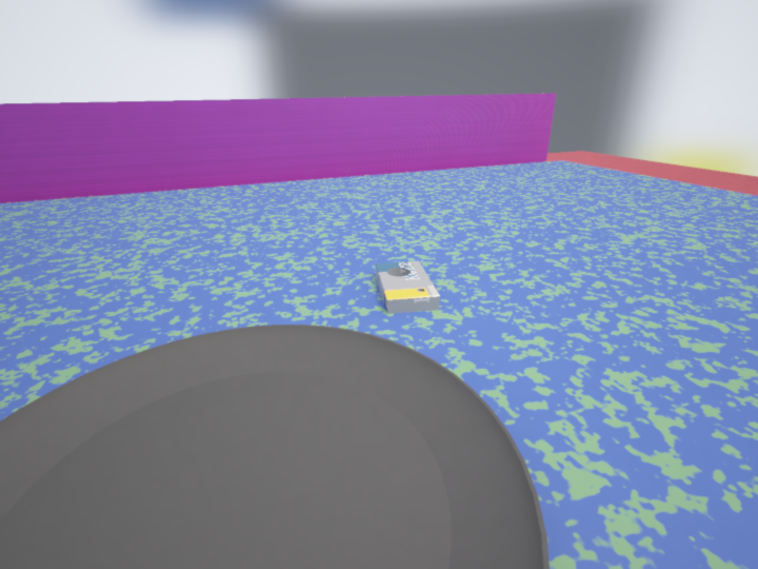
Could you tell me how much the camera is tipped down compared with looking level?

About 24 deg

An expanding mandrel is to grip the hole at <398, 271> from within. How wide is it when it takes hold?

About 0.017 m

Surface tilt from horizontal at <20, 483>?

About 20 deg

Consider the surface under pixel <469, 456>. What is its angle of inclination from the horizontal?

About 23 deg

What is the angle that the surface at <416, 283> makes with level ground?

About 1 deg

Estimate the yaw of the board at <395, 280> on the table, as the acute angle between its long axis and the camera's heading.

About 7 deg

